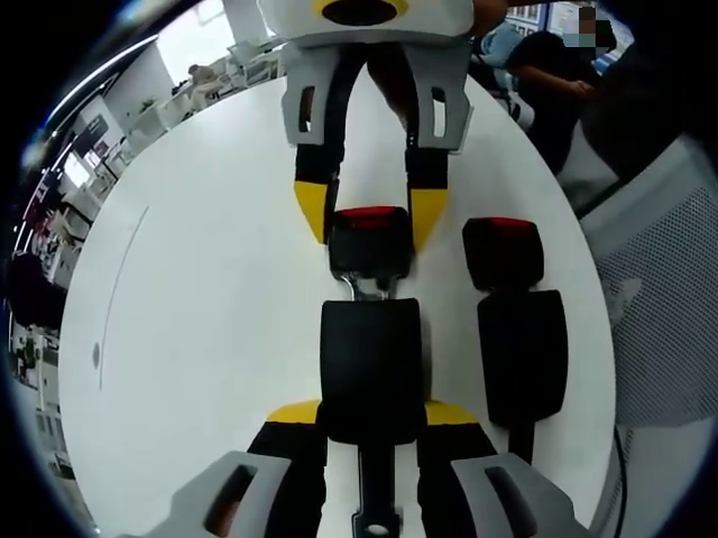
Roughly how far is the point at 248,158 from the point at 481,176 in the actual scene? The distance is about 10.6 inches.
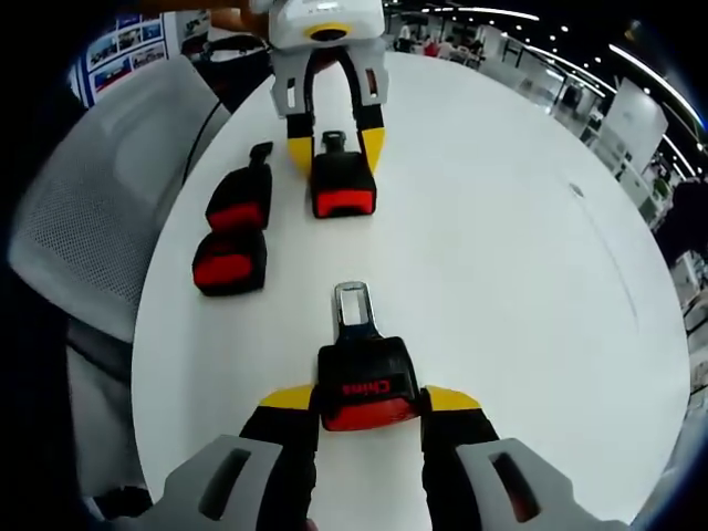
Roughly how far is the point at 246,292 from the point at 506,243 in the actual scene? The distance is about 9.3 inches.
